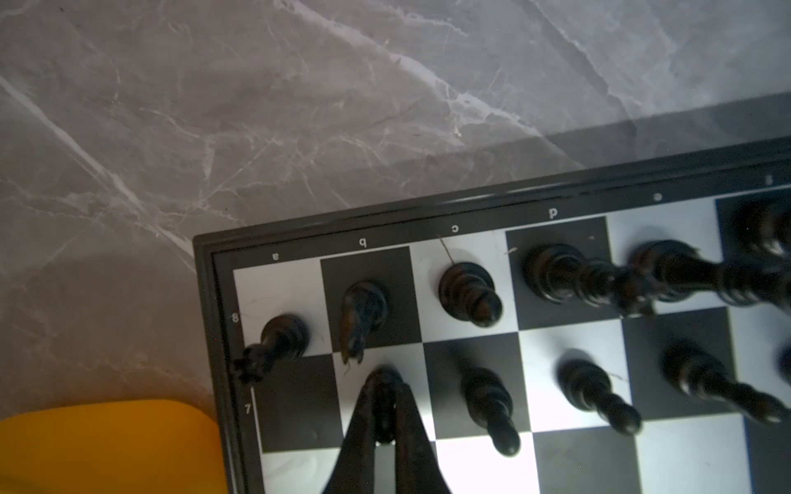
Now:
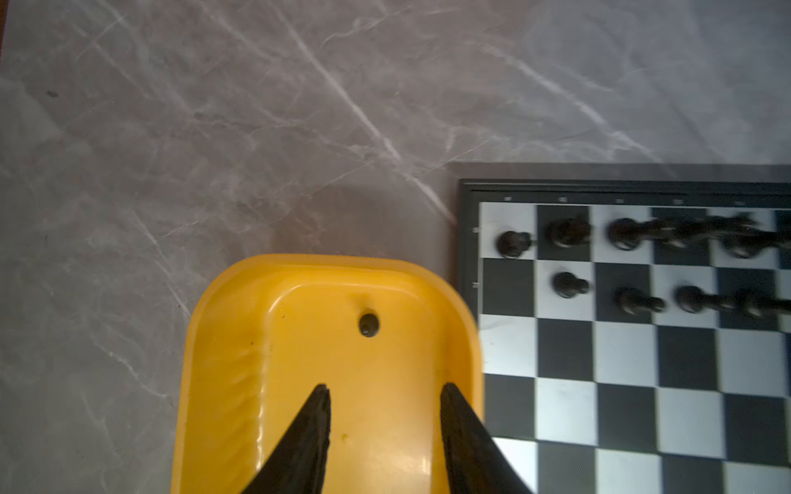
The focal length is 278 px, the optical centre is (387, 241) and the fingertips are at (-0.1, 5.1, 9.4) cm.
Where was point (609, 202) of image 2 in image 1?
[437, 234]
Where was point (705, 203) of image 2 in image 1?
[598, 207]
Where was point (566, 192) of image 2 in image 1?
[365, 229]
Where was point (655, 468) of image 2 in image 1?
out of view
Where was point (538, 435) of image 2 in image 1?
out of view
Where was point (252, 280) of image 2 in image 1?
out of view
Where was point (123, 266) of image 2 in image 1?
out of view
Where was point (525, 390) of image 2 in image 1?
out of view
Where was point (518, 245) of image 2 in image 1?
[290, 341]
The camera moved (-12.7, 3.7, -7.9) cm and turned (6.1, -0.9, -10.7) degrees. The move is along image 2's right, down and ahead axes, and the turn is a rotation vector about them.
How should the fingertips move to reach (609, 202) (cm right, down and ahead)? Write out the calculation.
Same point in image 1: (437, 234)
Lens distortion: small
Corrected for the turn = (437, 234) rotated by (-6.1, 0.9, 10.7) degrees = (439, 273)
Shift in x = 439 − 609 = -170 px
Pixels from centre = 439 − 387 = 52 px
Depth = (focal length × move right − pixels from centre × move ahead) / shift = (278 × (-12.7) − 52 × (-7.9)) / (-170) = (-3530.6 − (-410.8)) / (-170) = -3119.8 / (-170) = 18.4 cm
Right of the camera ≈ 14.8 cm
Down from the camera ≈ -2.4 cm
Offset = (right, down, depth) − fingertips = (14.8, -2.4, 18.4) − (-0.1, 5.1, 9.4) = (14.9, -7.5, 9.0) cm
Would the fingertips close on that exact spot? no
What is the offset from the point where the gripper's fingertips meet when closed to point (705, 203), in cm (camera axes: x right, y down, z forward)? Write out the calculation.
Same point in image 1: (598, 207)
Lens distortion: small
Corrected for the turn = (598, 207) rotated by (-6.1, 0.9, 10.7) degrees = (605, 277)
Shift in x = 605 − 705 = -100 px
Pixels from centre = 605 − 387 = 218 px
Depth = (focal length × move right − pixels from centre × move ahead) / shift = (278 × (-12.7) − 218 × (-7.9)) / (-100) = (-3530.6 − (-1722.2)) / (-100) = -1808.4 / (-100) = 18.1 cm
Right of the camera = (x − centre x) × depth / focal length = (705 − 387) × 18.1 / 278 = 20.7 cm
Down from the camera = (y − centre y) × depth / focal length = (203 − 241) × 18.1 / 278 = -2.5 cm
Offset = (right, down, depth) − fingertips = (20.7, -2.5, 18.1) − (-0.1, 5.1, 9.4) = (20.8, -7.6, 8.7) cm
Would the fingertips close on that exact spot? no
